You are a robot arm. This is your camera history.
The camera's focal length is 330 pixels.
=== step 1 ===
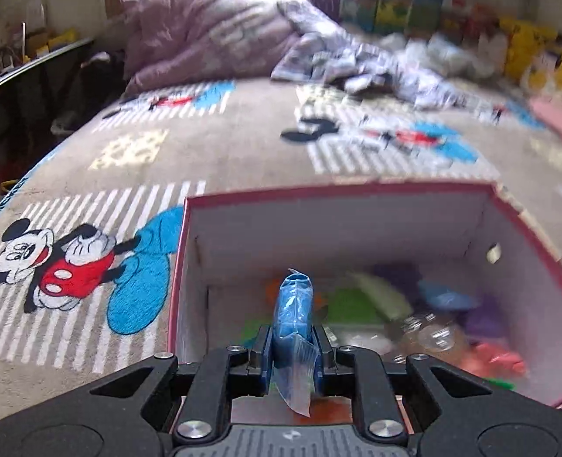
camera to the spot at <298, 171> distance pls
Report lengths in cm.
It's about 48 centimetres away.
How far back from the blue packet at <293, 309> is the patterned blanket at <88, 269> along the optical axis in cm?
About 19 centimetres further away.
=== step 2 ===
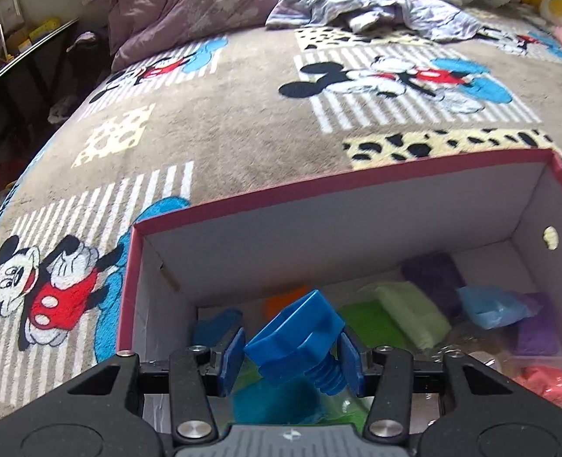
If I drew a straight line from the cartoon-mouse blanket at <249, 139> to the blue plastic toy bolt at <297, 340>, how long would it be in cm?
Around 32 centimetres.
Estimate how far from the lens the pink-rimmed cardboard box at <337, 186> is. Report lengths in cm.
That's 18 centimetres.
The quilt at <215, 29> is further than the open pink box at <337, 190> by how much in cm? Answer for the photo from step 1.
63 centimetres farther.
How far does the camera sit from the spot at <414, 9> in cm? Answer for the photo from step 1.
Close to 127 centimetres.
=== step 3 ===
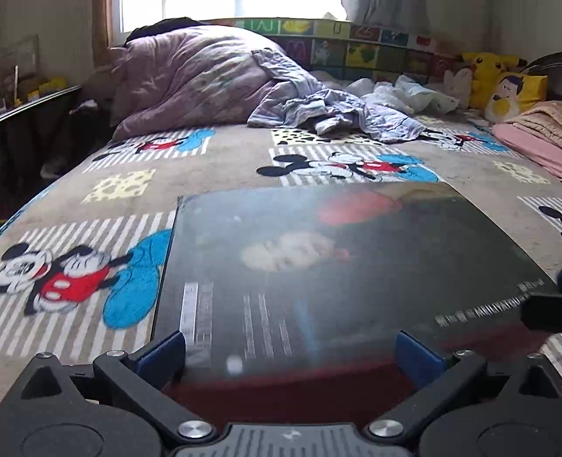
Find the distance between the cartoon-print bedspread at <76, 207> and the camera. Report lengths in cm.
55 centimetres, roughly.
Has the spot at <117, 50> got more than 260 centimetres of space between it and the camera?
no
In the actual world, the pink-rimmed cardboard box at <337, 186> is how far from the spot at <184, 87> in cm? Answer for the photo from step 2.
52 centimetres or so.
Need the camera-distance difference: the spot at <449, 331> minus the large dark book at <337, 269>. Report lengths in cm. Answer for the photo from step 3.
That's about -5 centimetres.
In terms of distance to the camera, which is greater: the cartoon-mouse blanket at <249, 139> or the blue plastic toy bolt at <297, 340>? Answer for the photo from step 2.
The farther one is the cartoon-mouse blanket.
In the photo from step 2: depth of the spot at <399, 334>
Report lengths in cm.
I'd say 18 centimetres.
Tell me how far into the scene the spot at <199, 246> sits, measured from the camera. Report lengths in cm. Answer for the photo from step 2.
Estimated at 20 centimetres.
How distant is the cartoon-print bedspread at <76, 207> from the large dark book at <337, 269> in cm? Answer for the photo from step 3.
That's roughly 56 centimetres.
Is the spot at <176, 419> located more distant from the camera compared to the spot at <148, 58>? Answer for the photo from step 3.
no
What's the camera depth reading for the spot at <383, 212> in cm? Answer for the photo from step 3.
Around 26 centimetres.
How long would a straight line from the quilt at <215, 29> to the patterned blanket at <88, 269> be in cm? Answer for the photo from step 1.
88 centimetres
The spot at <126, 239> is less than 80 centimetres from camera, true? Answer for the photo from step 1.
yes
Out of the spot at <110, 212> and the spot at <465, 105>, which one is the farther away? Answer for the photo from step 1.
The spot at <465, 105>.
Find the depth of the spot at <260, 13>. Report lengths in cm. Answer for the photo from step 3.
Looks like 140 centimetres.
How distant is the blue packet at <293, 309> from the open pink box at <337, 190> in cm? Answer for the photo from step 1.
Around 14 centimetres.
